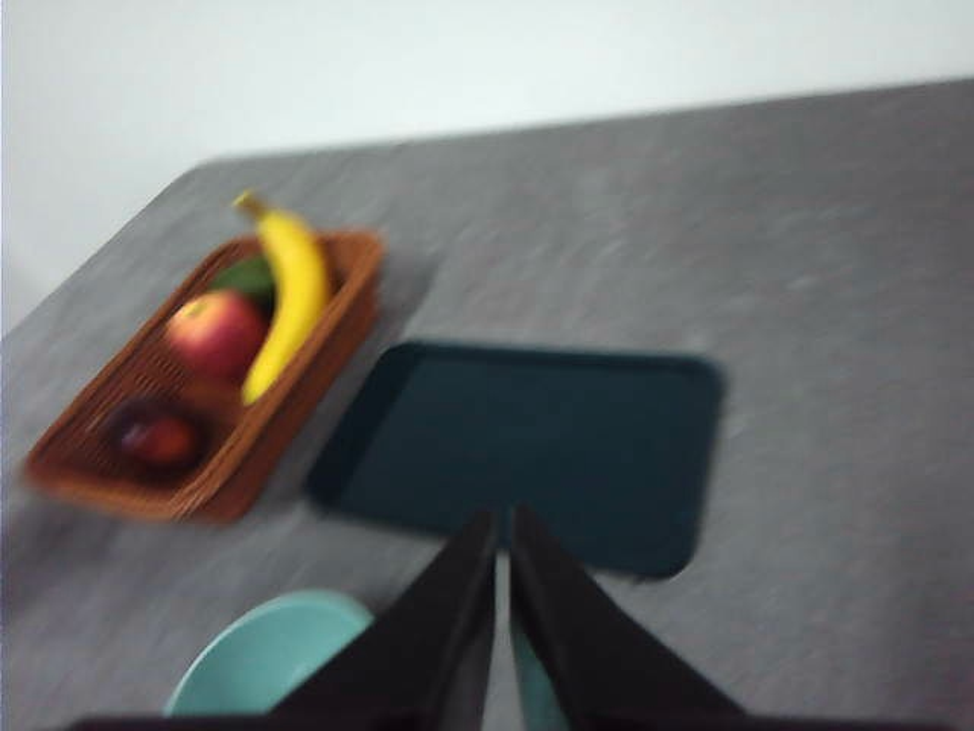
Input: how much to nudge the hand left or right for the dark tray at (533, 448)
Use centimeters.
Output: right by 2.2 cm
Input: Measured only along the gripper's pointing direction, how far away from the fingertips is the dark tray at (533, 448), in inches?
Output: 11.6 in
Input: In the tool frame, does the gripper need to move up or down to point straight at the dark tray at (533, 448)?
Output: down
